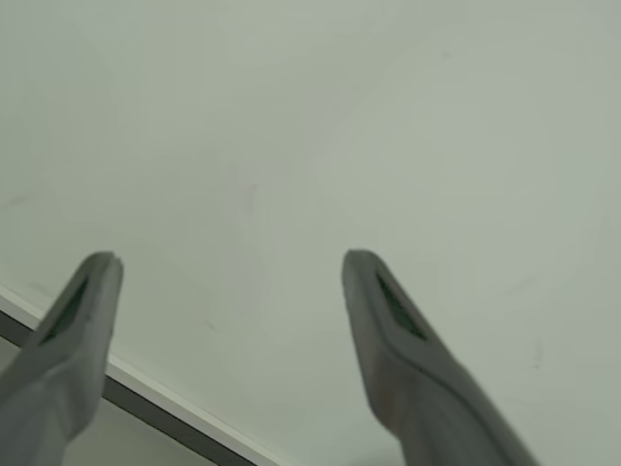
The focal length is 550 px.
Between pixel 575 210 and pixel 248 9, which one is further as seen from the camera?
pixel 575 210

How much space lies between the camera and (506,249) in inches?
26.26

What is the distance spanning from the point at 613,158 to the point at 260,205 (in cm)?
37.5

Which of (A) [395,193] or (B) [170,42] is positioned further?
(A) [395,193]

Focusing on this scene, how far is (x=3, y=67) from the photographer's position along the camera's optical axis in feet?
1.673

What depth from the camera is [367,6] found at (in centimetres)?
52.4

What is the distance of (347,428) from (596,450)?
359mm

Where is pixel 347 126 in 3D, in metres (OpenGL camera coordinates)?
(0.037, 0.111, -0.578)

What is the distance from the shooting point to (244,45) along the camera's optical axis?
1.733 feet

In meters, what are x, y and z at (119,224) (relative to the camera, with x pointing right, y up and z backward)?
(-0.221, 0.010, -0.607)

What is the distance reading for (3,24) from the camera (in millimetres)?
491

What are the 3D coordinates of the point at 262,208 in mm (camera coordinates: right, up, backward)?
(-55, 27, -614)

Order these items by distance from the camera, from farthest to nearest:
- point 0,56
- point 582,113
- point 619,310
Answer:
point 619,310 → point 582,113 → point 0,56

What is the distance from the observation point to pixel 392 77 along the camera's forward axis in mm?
559

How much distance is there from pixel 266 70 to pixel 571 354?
1.742ft

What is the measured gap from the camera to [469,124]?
590 millimetres

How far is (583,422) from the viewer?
814 mm

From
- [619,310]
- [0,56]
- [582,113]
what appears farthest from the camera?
[619,310]

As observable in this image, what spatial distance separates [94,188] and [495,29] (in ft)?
1.446

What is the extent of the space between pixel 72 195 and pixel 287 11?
30.6cm

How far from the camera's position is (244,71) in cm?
54.0

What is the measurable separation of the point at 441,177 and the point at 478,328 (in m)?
0.217
